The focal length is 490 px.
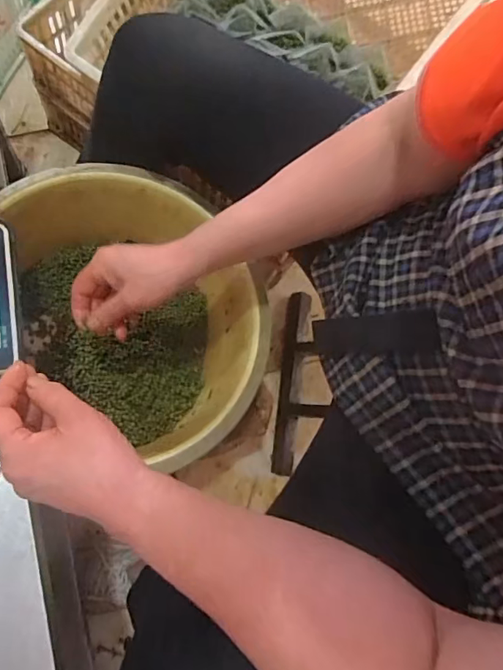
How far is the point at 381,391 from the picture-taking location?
16.99 inches

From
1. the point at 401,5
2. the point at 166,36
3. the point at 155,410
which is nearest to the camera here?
the point at 166,36

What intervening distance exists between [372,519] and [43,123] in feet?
3.19

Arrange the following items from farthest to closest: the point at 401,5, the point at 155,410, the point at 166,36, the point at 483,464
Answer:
1. the point at 401,5
2. the point at 155,410
3. the point at 166,36
4. the point at 483,464

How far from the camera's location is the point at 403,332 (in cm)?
41.1

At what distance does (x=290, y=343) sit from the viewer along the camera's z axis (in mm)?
951

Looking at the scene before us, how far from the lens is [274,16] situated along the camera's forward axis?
72.2 centimetres

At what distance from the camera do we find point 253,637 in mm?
308

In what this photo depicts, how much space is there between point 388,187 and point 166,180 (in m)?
0.29

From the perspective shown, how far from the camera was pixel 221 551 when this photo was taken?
0.30m

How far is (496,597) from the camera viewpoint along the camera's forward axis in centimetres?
41.3

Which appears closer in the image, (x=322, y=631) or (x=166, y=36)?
(x=322, y=631)

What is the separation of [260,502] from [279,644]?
0.56 metres

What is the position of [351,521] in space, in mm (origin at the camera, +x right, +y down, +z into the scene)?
(131, 270, 791)

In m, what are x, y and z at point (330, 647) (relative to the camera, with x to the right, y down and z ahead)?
(0.037, 0.170, 0.297)

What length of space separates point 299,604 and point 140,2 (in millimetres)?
863

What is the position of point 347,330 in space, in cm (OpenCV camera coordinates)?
(7.4, -0.8, 44.4)

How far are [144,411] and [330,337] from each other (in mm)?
264

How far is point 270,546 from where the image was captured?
322 millimetres

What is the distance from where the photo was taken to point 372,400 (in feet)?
1.45

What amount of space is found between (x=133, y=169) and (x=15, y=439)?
39.9cm

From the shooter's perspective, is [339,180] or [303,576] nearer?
[303,576]
